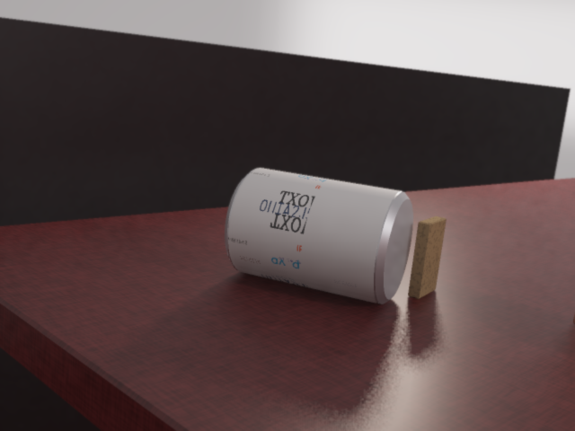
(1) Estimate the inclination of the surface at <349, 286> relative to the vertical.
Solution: 39°
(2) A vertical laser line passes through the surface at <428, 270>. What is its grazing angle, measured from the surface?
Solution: 0°
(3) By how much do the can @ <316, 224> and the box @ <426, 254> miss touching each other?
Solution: 0.5 centimetres
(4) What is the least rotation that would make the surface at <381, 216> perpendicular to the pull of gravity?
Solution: 49°
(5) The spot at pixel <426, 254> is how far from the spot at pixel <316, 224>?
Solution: 8.4 centimetres
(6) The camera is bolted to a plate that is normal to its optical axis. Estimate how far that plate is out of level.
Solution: 78°
